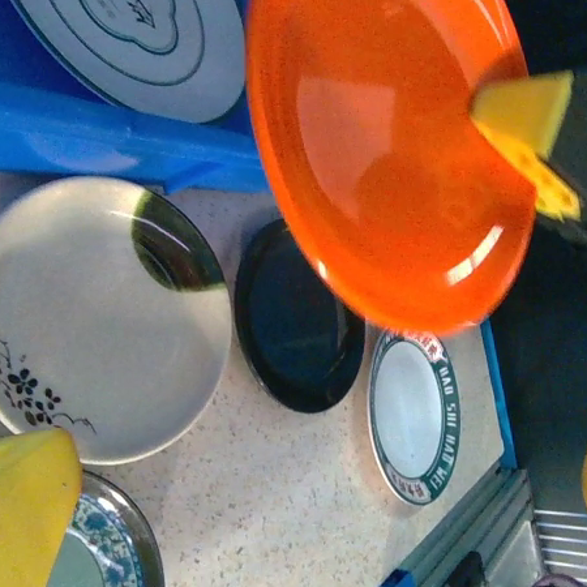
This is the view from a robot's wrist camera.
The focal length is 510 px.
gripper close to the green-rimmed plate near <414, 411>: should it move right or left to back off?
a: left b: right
a
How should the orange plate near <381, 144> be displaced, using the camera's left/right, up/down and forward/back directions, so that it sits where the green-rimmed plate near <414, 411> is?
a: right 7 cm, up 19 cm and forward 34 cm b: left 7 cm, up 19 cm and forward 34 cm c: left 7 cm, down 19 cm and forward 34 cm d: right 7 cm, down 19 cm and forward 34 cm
d
